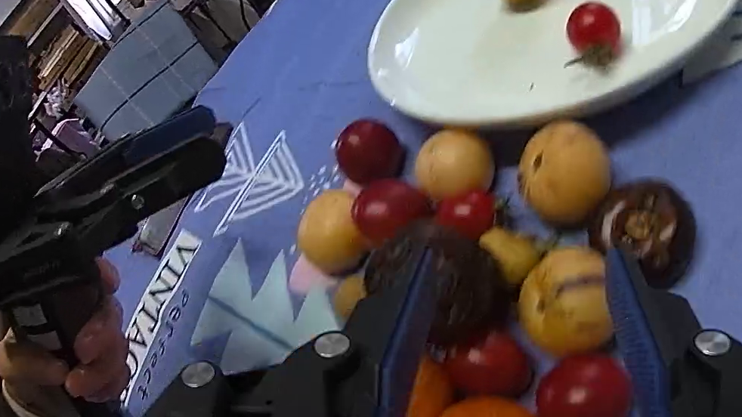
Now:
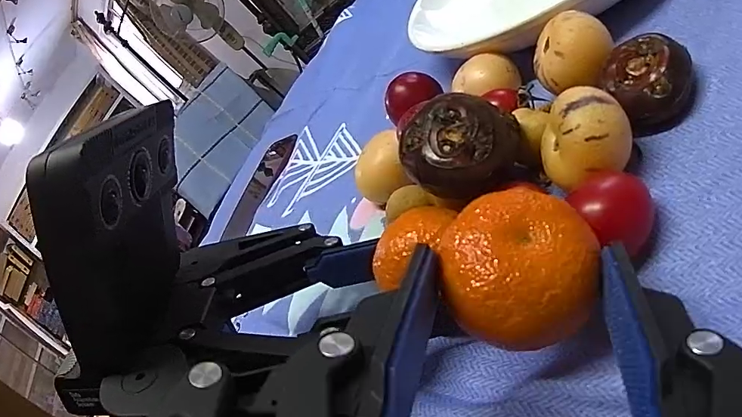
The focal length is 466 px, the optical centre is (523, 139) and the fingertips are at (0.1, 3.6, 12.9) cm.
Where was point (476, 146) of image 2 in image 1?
[453, 302]
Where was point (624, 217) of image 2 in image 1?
[603, 409]
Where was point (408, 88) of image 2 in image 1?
[363, 140]
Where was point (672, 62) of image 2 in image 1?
[675, 233]
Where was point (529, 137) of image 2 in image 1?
[506, 273]
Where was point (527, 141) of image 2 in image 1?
[503, 279]
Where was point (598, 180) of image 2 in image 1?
[583, 367]
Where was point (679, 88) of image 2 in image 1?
[678, 259]
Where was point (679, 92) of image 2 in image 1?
[677, 263]
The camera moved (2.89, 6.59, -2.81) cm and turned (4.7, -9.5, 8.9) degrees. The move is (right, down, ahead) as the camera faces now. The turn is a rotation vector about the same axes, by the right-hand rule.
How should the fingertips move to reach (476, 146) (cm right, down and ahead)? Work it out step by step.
Match in image 1: (453, 302)
Lens distortion: small
Without the rotation = (453, 302) rotated by (-4.7, 9.5, -8.9) degrees = (559, 348)
Disparity in y = 348 - 146 = 202 px
Pixels from centre = 348 - 139 = 209 px
Depth = (focal length * move down - pixels from centre * move ahead) / disparity = (466 * 6.59 - 209 * (-2.81)) / 202 = (3070.94 - (-587.29)) / 202 = 3658.23 / 202 = 18.1 cm
Right of the camera = (x - centre x) * depth / focal length = (476 - 523) * 18.1 / 466 = -1.8 cm
Down from the camera = (y - centre y) * depth / focal length = (146 - 139) * 18.1 / 466 = 0.3 cm
From the fingertips = (right, down, depth) - fingertips = (-1.8, 0.3, 18.1) - (0.1, 3.6, 12.9) = (-1.9, -3.3, 5.2) cm
If I closed now, would that point be between the fingertips? no
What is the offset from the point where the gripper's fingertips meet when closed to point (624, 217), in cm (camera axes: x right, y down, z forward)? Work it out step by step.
Match in image 1: (603, 409)
Lens distortion: too large to triangulate
Depth ≈ 14.0 cm
Right of the camera = (x - centre x) * depth / focal length = (624 - 523) * 14.0 / 466 = 3.0 cm
Down from the camera = (y - centre y) * depth / focal length = (217 - 139) * 14.0 / 466 = 2.3 cm
From the fingertips = (right, down, depth) - fingertips = (3.0, 2.3, 14.0) - (0.1, 3.6, 12.9) = (2.9, -1.3, 1.1) cm
If I closed now, would that point be between the fingertips? maybe
